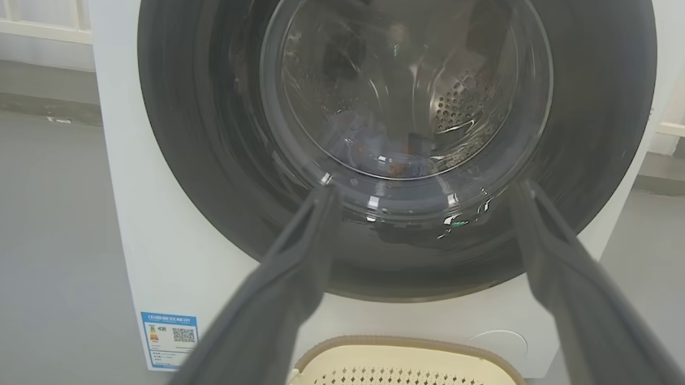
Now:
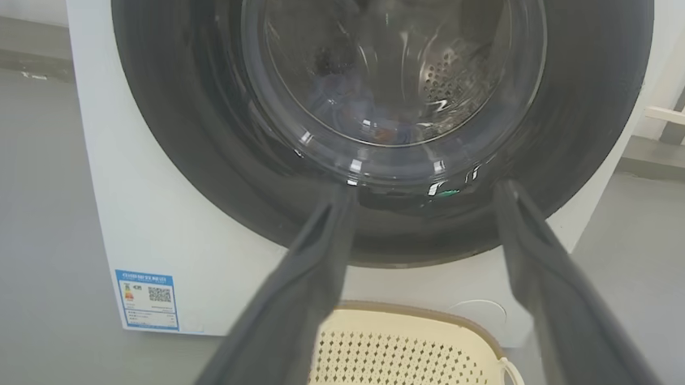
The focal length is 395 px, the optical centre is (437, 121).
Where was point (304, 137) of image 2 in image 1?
[324, 178]
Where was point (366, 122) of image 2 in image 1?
[381, 158]
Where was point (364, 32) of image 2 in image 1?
[375, 74]
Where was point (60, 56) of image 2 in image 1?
[84, 100]
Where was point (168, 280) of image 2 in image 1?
[192, 320]
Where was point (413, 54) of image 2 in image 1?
[423, 86]
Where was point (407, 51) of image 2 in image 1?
[417, 83]
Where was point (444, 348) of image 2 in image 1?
[466, 381]
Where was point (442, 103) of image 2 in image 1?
[453, 132]
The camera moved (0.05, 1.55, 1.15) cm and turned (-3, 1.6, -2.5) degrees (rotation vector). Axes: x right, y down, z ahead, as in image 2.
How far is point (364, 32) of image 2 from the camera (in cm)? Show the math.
Same point in image 1: (375, 74)
Lens distortion: small
Without the rotation = (375, 74) rotated by (3, -1.6, 2.5) degrees = (366, 50)
Parallax in y = 50 - 32 = 18 px
Pixels from centre = 50 - 121 = -71 px
Depth = (focal length * move down - pixels from centre * move ahead) / parallax = (395 * 1.55 - (-71) * 1.15) / 18 = (612.25 - (-81.65)) / 18 = 693.9 / 18 = 38.5 cm
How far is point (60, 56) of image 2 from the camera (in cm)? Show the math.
Same point in image 1: (84, 100)
Lens distortion: too large to triangulate
Estimated depth ≈ 88.8 cm
